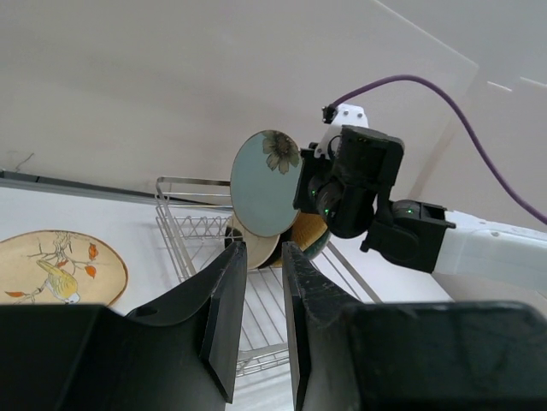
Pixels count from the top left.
How far back from the lens is the point at (61, 159) in cm? Tell me briefly.
=> The depth is 67.5 centimeters.
whats closer to the camera the point at (478, 27) or the point at (384, 252)
Tell me briefly.
=> Pretty sure it's the point at (384, 252).
In this picture, how far from the camera is the point at (426, 76) in cm? Tell me briefly.
=> Roughly 86.1 centimeters.
What's the distance from my viewpoint to the point at (473, 241) in cm? Tell me briefly.
=> The camera is 32.8 centimeters from the point at (473, 241).
Is the point at (335, 116) at a shallower depth than the point at (276, 350)?
=> Yes.
